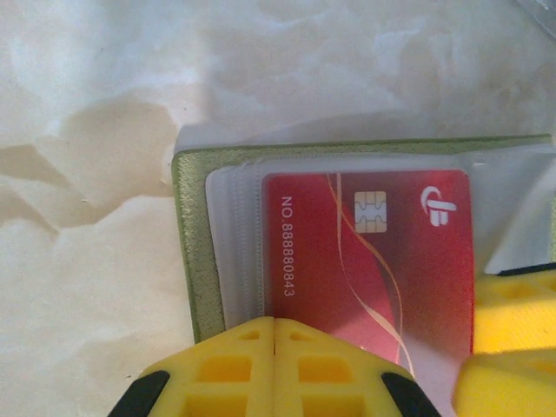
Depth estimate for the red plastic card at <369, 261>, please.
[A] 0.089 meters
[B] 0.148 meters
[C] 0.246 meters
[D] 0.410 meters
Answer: [A] 0.089 meters
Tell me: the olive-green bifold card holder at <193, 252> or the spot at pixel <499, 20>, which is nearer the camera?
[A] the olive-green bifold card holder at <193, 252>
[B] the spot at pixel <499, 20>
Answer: [A] the olive-green bifold card holder at <193, 252>
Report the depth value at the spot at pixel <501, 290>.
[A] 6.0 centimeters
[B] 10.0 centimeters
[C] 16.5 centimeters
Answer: [B] 10.0 centimeters
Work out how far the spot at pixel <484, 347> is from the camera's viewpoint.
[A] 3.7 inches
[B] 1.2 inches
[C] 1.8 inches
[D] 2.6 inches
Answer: [A] 3.7 inches
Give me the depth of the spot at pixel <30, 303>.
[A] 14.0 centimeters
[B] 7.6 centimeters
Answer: [B] 7.6 centimeters
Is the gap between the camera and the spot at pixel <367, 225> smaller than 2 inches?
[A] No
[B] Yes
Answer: [A] No
